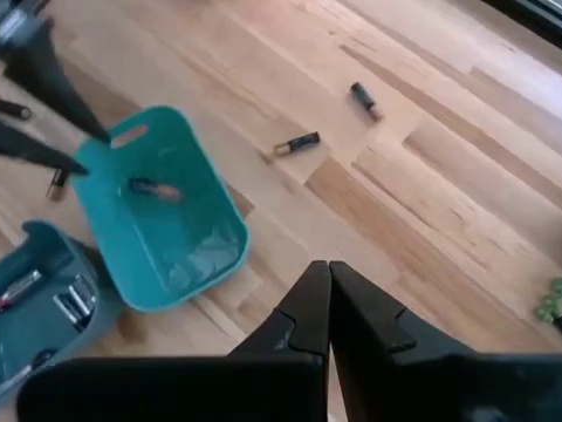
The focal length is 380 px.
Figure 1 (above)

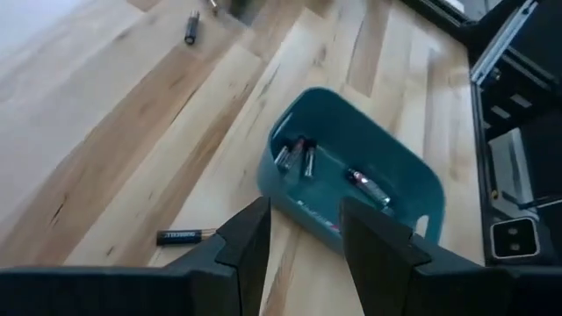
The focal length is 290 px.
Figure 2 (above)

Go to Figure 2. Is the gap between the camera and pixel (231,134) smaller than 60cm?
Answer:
Yes
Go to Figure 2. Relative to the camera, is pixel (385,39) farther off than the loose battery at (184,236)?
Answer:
Yes
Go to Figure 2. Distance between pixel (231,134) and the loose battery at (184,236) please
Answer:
10.2cm
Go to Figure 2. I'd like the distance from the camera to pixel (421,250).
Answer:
6.5cm
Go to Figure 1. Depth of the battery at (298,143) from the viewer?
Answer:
35.9cm
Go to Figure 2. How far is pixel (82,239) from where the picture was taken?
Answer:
18.5cm
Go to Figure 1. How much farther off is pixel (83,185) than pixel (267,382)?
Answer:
26.4cm
